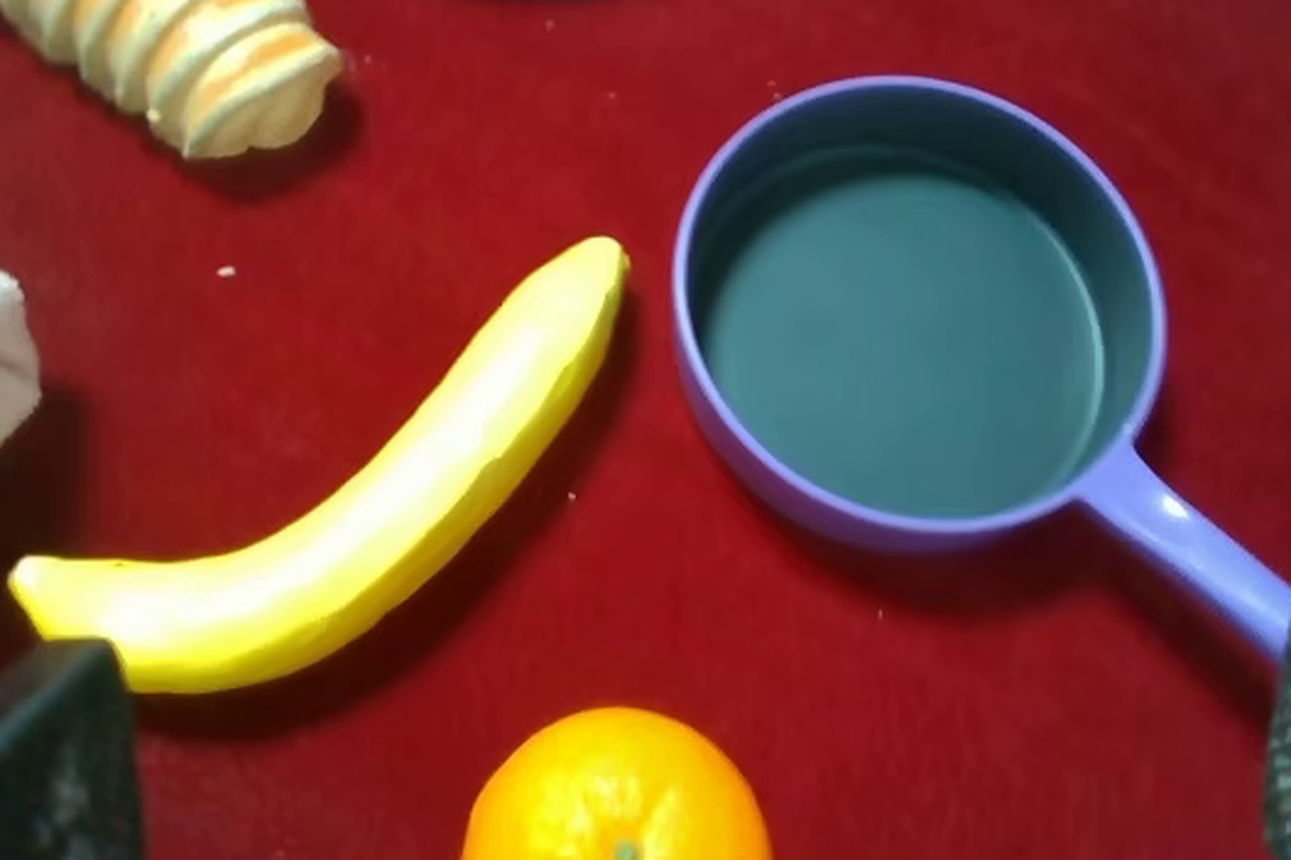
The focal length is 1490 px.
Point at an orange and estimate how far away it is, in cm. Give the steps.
Position in the image: (618, 824)
Edge pixels: (469, 820), (763, 820)
Span in the image = 763 - 469 = 294 px
Real span ~ 6.9 cm
Distance = focal length * real span / span in the image = 1490 * 6.9 / 294 = 35.0 cm
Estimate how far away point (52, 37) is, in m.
0.452
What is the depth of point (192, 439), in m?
0.433
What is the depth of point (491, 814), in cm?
34.9
